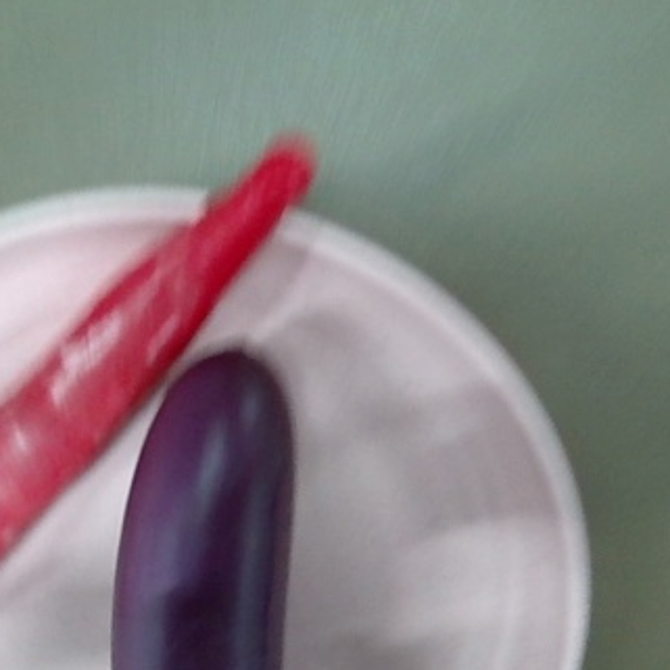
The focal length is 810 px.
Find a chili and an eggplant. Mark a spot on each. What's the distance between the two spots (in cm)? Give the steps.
Chili: at (55, 428), depth ~ 17.9 cm
Eggplant: at (209, 658), depth ~ 16.9 cm
Difference across the image ~ 6.0 cm
Depth difference = 17.9 - 16.9 = 1.0 cm
Distance = sqrt(difference across the image**2 + depth difference**2) = sqrt(6.0**2 + 1.0**2) = 6.1 cm
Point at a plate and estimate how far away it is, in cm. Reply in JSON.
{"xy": [443, 470], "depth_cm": 19.6}
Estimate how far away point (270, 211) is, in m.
0.165
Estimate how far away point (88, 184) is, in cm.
19.1
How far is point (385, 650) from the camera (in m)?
0.212
